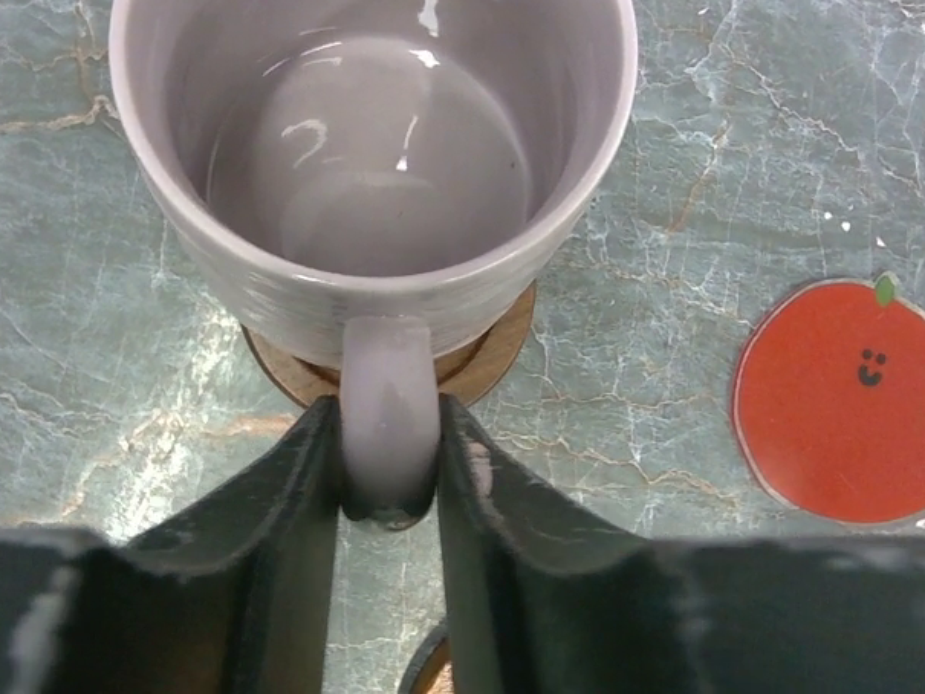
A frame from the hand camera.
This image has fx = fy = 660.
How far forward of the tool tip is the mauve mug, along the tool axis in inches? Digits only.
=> 3
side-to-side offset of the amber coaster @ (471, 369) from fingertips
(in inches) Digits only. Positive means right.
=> 1
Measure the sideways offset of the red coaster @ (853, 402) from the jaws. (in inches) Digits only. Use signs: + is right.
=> 6
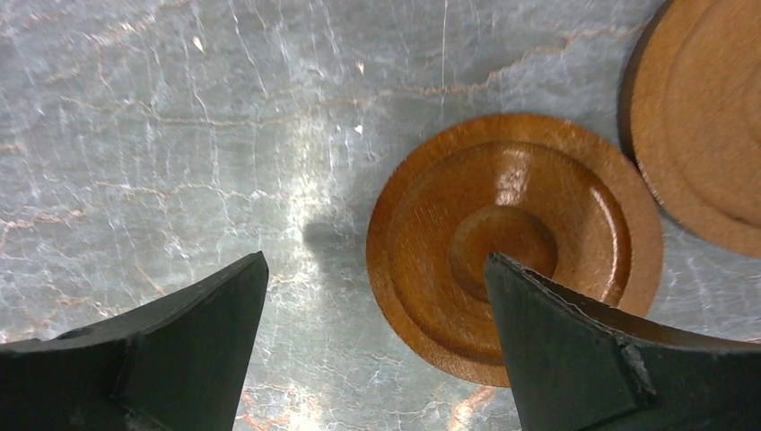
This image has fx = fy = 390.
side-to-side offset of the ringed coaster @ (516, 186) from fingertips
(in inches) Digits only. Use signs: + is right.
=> 2
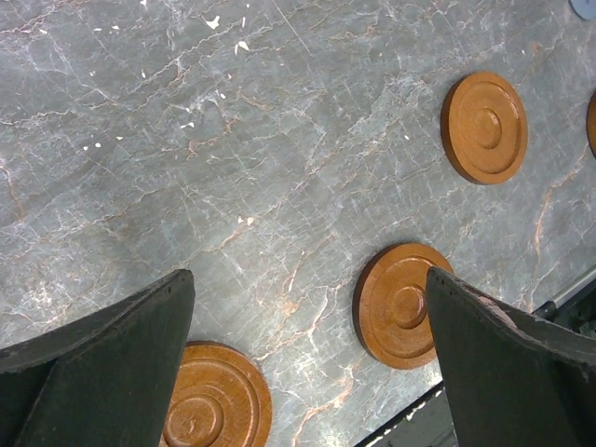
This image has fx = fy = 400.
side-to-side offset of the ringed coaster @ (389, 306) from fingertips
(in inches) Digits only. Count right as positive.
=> 3
